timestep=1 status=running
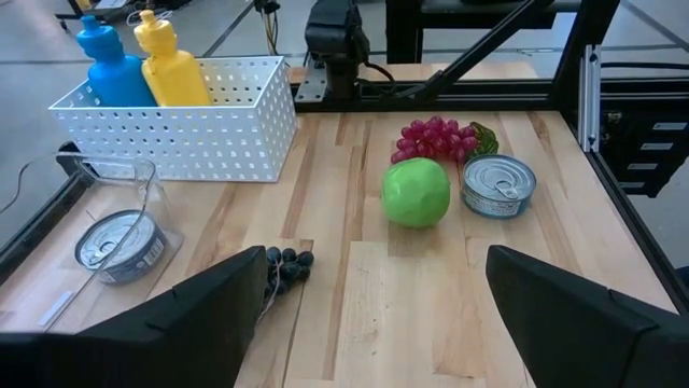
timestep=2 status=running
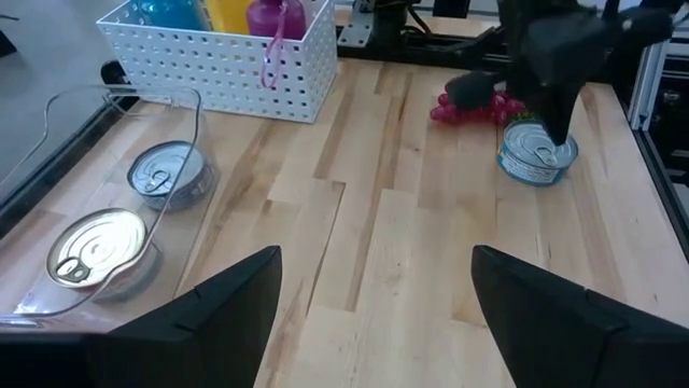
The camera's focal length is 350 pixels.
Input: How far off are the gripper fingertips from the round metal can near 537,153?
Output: Approx. 374 mm.
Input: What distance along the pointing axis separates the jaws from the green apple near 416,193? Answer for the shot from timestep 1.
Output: Approx. 256 mm.
